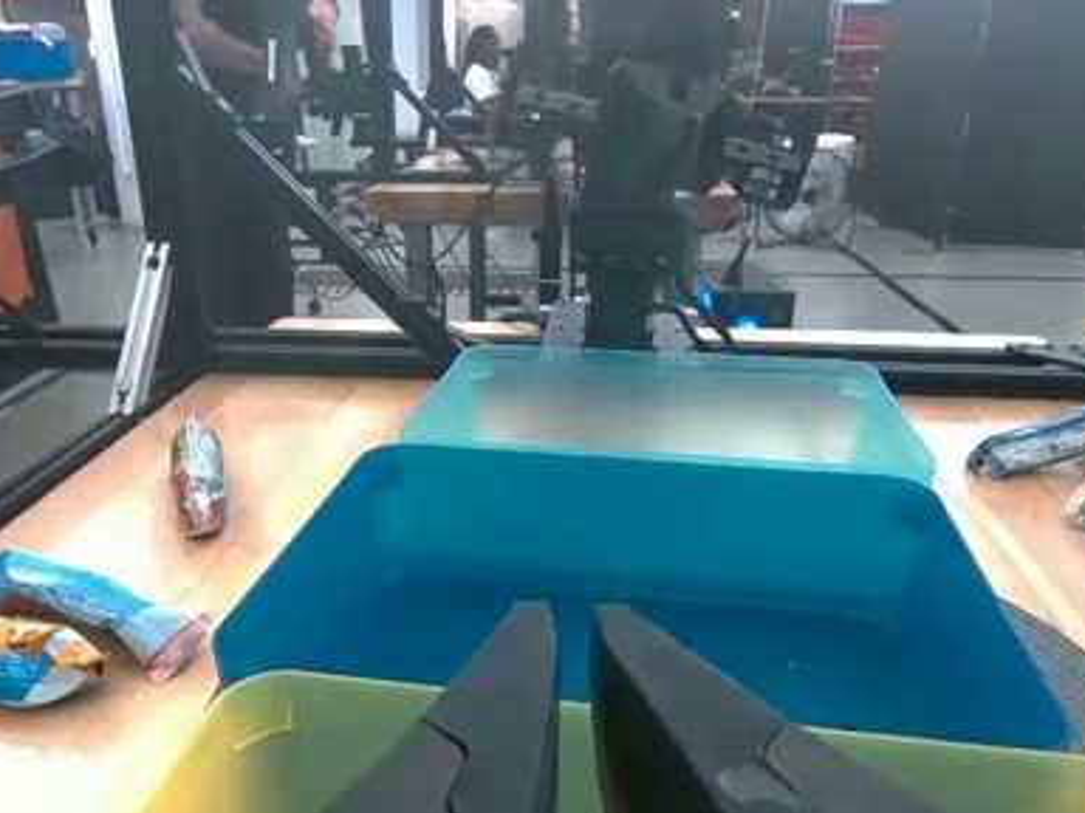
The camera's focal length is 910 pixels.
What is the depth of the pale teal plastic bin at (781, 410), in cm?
48.6
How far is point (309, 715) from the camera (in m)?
0.268
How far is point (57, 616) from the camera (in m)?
0.408
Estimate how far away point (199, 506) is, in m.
0.488
